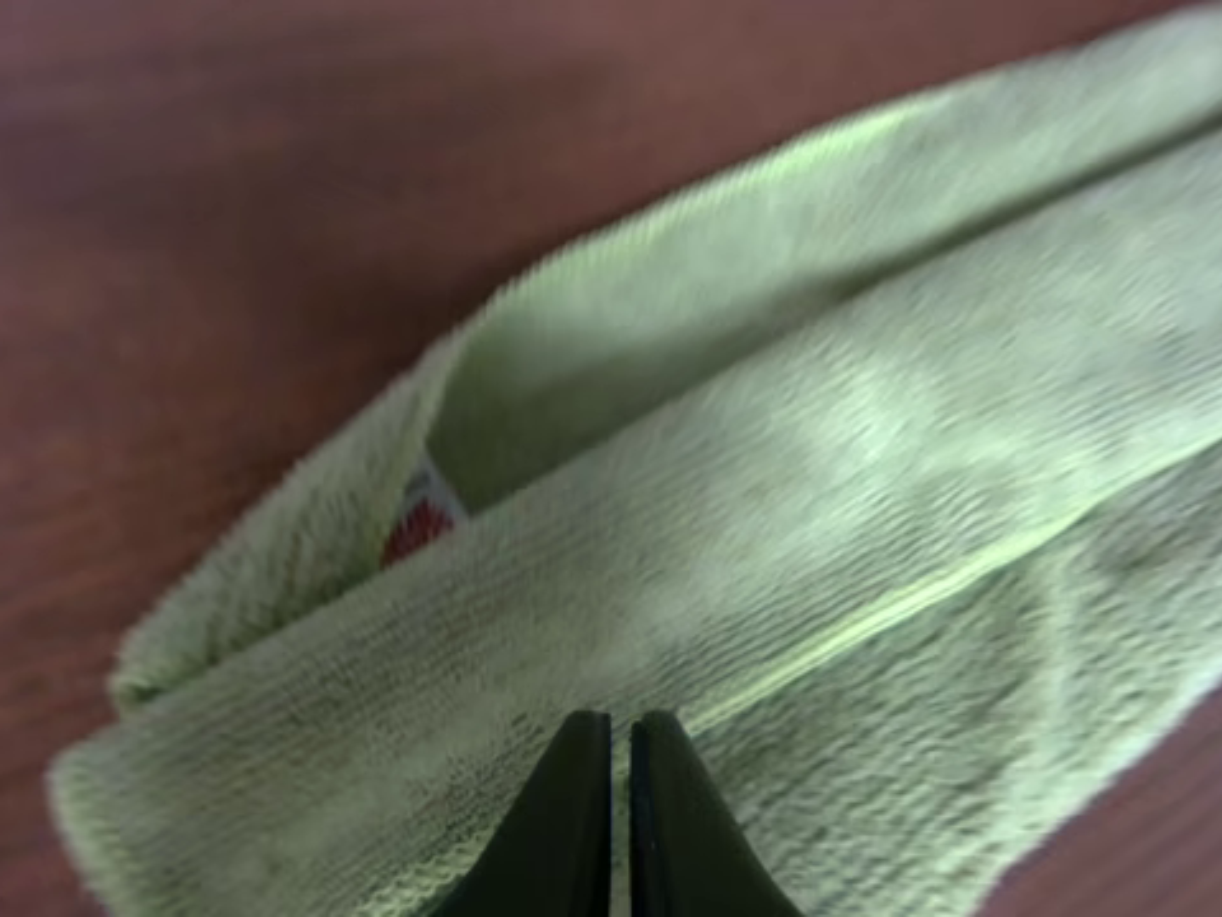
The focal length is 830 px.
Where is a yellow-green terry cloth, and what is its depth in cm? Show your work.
Location: (917, 441)
Opposite edges: (558, 252), (1057, 824)
Apparent size = √((1057 - 558)² + (824 - 252)²) = 759 px
Physical size ≈ 12.9 cm
Distance from the camera = focal length · physical size / apparent size = 830 · 12.9 / 759 = 14.1 cm
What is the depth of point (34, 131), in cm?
16.1
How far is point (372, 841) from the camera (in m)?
0.115
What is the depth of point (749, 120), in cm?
18.7
